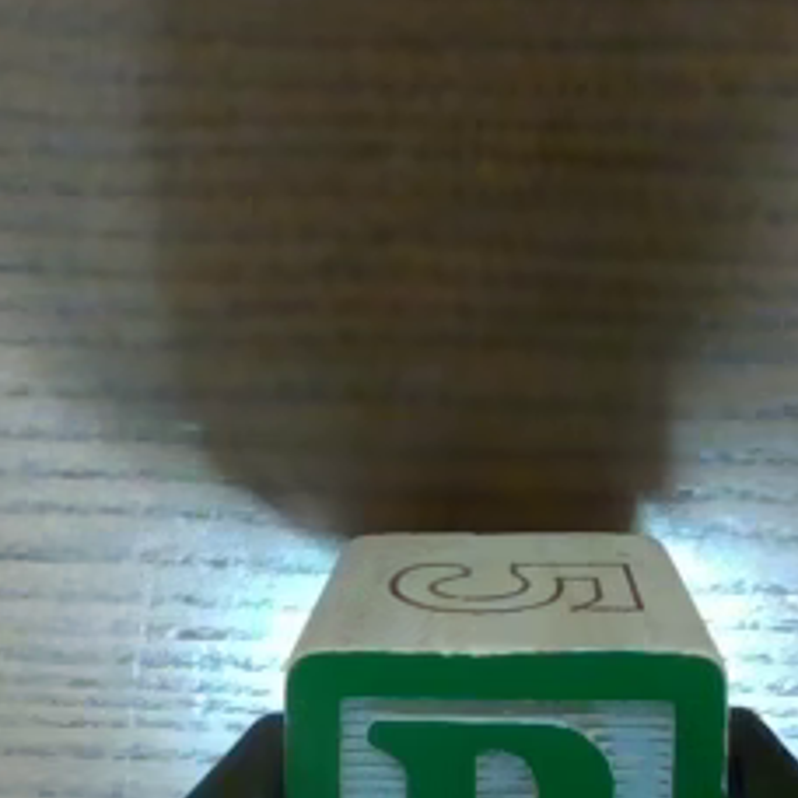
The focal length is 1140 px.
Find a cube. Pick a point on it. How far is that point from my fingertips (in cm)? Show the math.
Where the fingertips would meet: at (473, 781), depth ≈ 9.5 cm
Cube: at (502, 747), depth ≈ 7.6 cm
Forward = object depth − fingertip depth = 7.6 − 9.5 = -1.9 cm
Right of the fingertips ≈ 0.2 cm
Down from the fingertips ≈ -0.9 cm
Total distance = √(forward² + right² + down²) = √((-1.9)² + 0.2² + (-0.9)²) = 2.1 cm
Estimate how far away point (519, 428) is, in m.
0.112
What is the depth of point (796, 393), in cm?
11.1
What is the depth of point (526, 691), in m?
0.076
